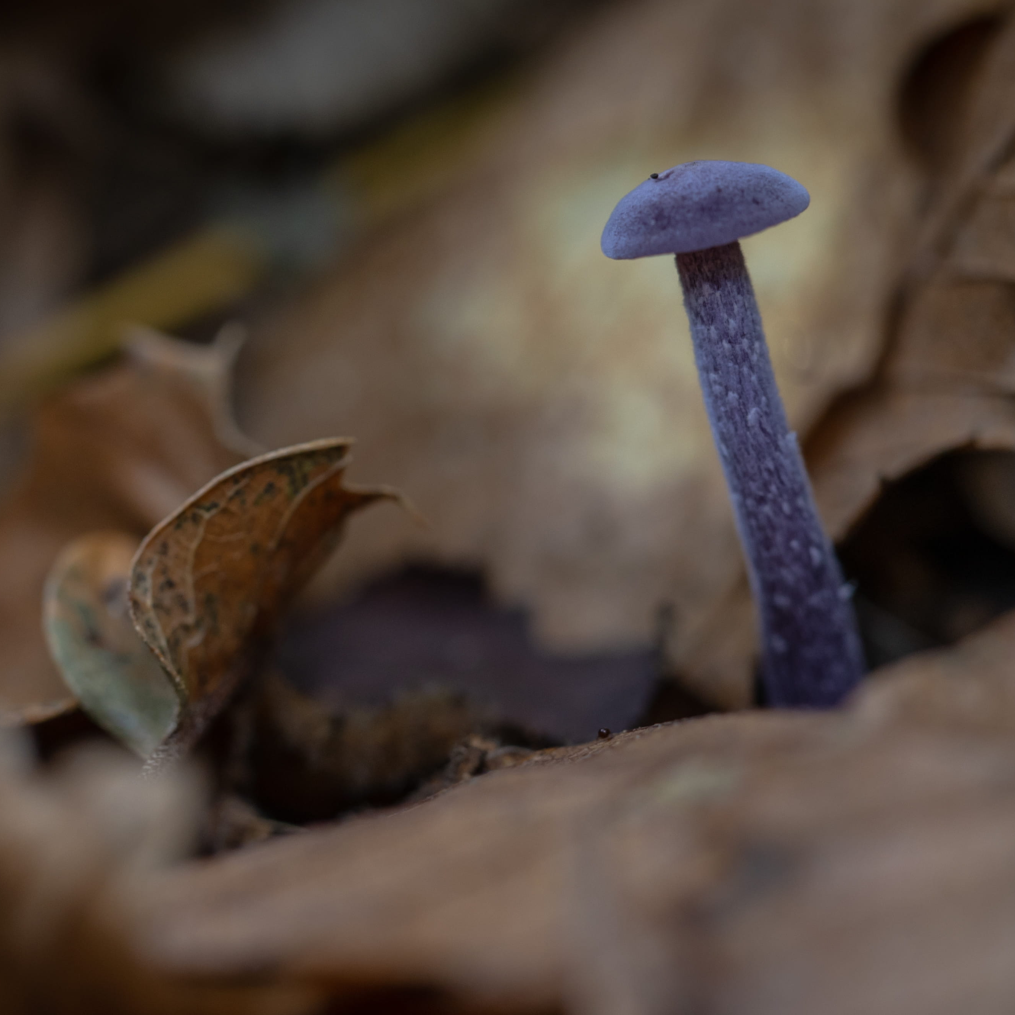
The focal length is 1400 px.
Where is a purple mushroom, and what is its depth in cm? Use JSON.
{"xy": [749, 411], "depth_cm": 11.7}
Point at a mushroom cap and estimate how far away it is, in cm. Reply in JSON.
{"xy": [700, 208], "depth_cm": 10.6}
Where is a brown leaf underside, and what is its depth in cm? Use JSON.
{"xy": [237, 572], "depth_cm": 12.4}
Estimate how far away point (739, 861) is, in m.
0.076
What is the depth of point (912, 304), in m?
0.145
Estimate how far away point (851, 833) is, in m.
0.076
